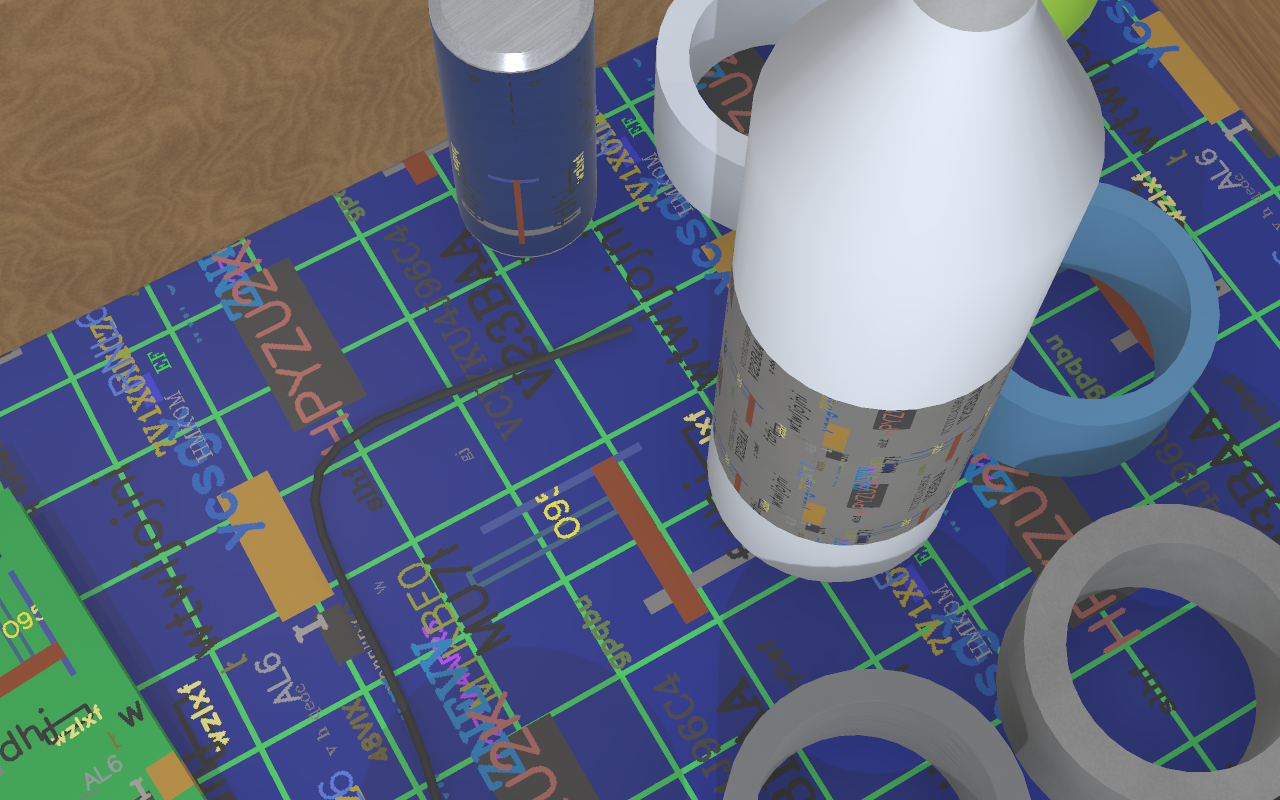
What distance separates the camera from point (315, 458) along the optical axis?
0.682 m

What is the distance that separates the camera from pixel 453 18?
1.962ft

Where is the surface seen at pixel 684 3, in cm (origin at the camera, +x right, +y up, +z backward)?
(1.7, 14.7, -70.4)

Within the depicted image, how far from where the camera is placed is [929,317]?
0.470 m

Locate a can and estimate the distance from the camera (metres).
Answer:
[520,118], 0.621 metres

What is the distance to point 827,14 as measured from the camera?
455 millimetres

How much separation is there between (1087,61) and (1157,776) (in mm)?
300

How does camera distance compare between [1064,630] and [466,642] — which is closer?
[1064,630]

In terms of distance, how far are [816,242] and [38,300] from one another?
87.3 cm

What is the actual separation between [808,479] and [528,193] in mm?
157

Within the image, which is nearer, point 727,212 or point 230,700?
point 230,700

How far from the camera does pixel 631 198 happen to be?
2.383 ft

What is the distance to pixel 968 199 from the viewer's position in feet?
1.438

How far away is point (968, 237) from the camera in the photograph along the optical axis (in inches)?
17.52

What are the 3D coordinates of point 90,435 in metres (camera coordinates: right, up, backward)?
(-0.199, -0.013, -0.684)

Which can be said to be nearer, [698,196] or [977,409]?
[977,409]

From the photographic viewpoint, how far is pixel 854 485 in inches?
22.78

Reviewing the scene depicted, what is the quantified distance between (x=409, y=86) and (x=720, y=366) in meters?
0.688
